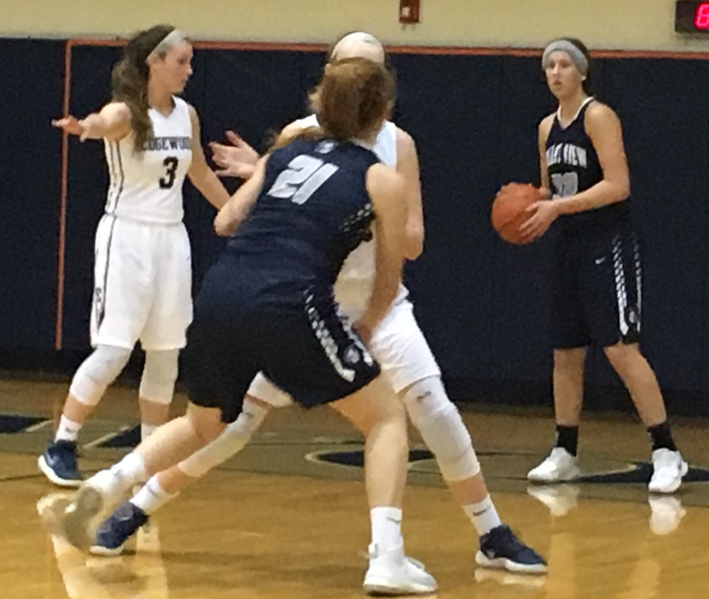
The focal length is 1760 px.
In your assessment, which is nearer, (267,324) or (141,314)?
(267,324)

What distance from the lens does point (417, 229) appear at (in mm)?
4992

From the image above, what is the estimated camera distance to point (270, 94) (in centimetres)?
1000

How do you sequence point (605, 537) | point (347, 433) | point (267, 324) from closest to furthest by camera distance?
point (267, 324) → point (605, 537) → point (347, 433)

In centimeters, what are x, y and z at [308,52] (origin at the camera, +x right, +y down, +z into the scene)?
(-26, -139, 990)

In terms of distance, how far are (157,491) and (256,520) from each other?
81cm

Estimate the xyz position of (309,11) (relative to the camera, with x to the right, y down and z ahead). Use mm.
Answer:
(-260, -1650, 10078)

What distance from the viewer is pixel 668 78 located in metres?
9.23

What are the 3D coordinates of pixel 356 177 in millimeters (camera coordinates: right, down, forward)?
(6, -325, 4684)

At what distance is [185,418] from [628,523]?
178cm

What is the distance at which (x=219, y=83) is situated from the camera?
10.1 m

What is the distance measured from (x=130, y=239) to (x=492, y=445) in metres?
2.45

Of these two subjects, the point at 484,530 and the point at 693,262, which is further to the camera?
the point at 693,262

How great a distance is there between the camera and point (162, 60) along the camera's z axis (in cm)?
614

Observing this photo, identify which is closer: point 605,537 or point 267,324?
point 267,324

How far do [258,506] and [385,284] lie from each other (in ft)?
5.44

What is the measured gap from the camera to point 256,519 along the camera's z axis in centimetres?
588

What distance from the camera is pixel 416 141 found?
9727 mm

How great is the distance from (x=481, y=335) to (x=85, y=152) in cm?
261

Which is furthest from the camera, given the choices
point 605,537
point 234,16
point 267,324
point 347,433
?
point 234,16

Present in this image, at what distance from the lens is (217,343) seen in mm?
4660

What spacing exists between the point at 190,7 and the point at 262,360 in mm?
6056

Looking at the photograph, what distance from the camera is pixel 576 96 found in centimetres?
700
